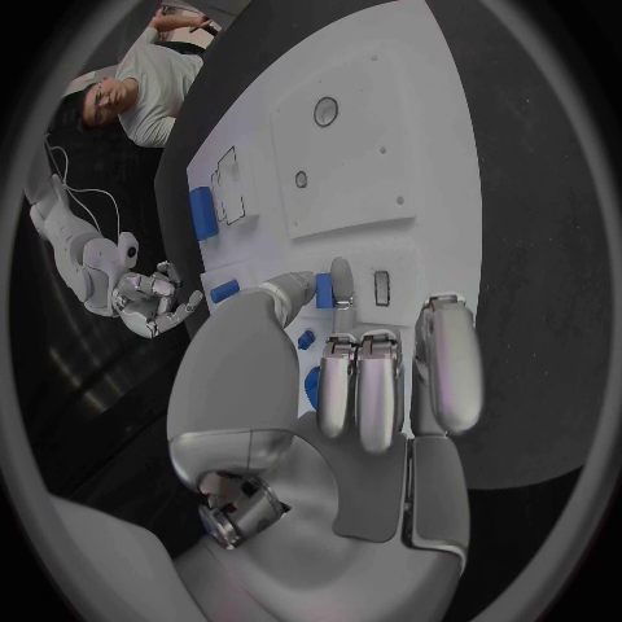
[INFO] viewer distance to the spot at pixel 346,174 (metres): 0.11
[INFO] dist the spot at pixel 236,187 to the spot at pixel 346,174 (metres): 0.13
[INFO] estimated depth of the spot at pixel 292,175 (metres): 0.14
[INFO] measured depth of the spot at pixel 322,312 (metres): 0.17
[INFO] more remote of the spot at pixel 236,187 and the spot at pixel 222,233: spot at pixel 222,233
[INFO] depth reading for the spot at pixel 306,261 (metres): 0.16
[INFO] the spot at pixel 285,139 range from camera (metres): 0.13
